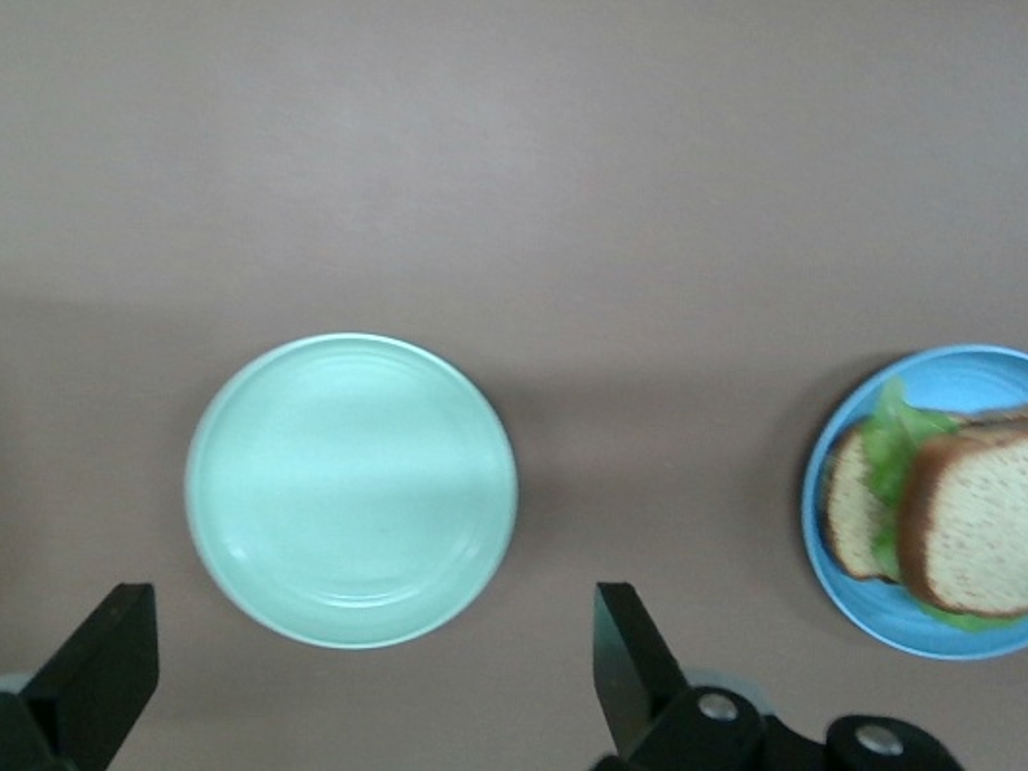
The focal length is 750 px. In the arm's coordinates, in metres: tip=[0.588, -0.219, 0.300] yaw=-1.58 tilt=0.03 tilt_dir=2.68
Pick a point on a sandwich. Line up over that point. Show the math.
Sandwich: at (975, 518)
Going straight down, the gripper lands at: (414, 364)
Gap right in the picture ≈ 0.311 m
Gap up in the picture ≈ -0.083 m
Picture right, in the arm's axes = (cos(yaw), sin(yaw)) = (cos(-1.58), sin(-1.58)) = (-0.009, -1.000)
Picture up, in the arm's axes = (-sin(yaw), cos(yaw)) = (1.000, -0.009)
Move = gap right × picture right + gap up × picture up = 0.311 × (-0.009, -1.000) + (-0.083) × (1.000, -0.009) = (-0.086, -0.310) m
Target = tip + move = (0.588, -0.219) + (-0.086, -0.310) = (0.502, -0.529) m
Distance to move = √((-0.086)² + (-0.310)²) = 0.322 m
Lined up before the move (within 0.02 m)? 0.322 ≥ 0.02, so no
